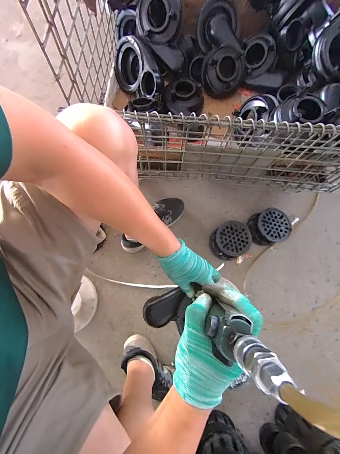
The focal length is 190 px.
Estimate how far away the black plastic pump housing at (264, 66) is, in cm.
67.1
